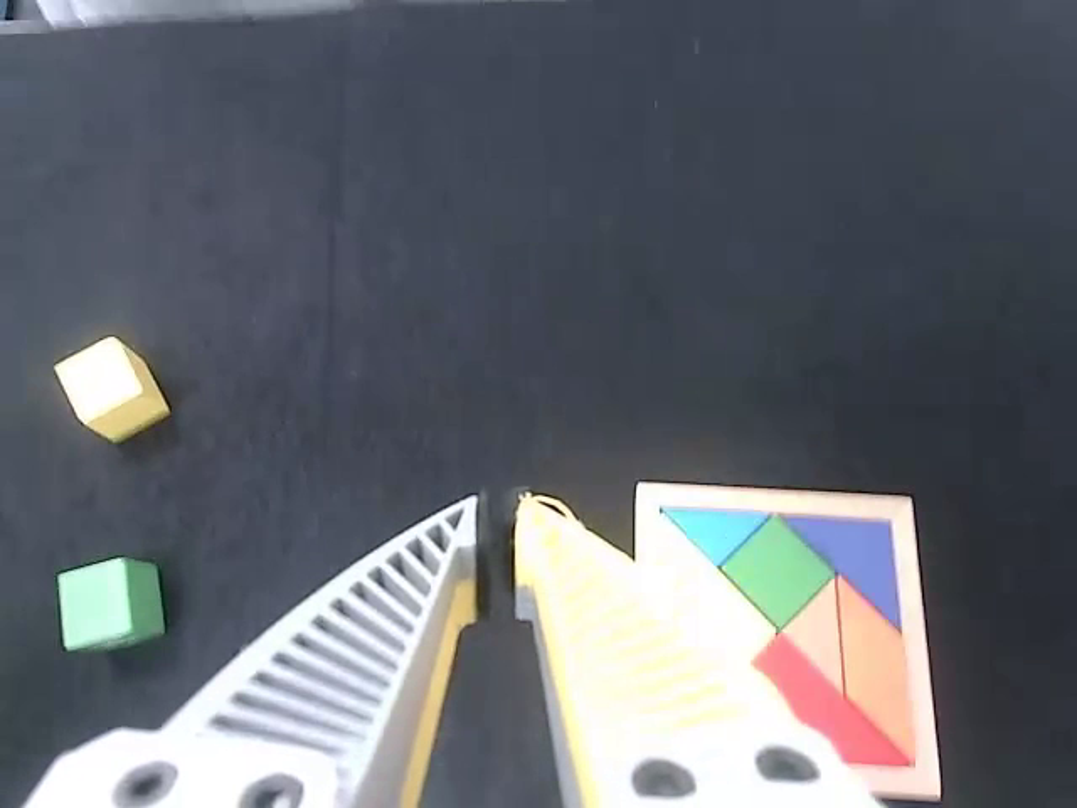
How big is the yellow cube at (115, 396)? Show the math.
True size ≈ 4.6 cm
Opposite edges: (88, 347), (135, 433)
Size in the image = √((135 - 88)² + (433 - 347)²) = 98 px
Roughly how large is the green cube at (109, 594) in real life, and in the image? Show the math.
True size ≈ 3.8 cm
Opposite edges: (106, 560), (115, 649)
Size in the image = √((115 - 106)² + (649 - 560)²) = 89 px
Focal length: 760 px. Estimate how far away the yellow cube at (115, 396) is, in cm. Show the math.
Distance from the camera = focal length · true size / size in the image = 760 · 4.6 / 98 = 35.7 cm
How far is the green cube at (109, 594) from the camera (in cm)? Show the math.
Distance from the camera = focal length · true size / size in the image = 760 · 3.8 / 89 = 32.4 cm
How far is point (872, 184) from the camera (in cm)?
40.9
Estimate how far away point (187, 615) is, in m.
0.35
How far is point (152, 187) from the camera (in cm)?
43.2
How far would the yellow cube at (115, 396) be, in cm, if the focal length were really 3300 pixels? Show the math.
Distance from the camera = focal length · true size / size in the image = 3300 · 4.6 / 98 = 154.9 cm
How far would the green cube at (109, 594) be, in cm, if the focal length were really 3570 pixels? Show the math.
Distance from the camera = focal length · true size / size in the image = 3570 · 3.8 / 89 = 152.4 cm
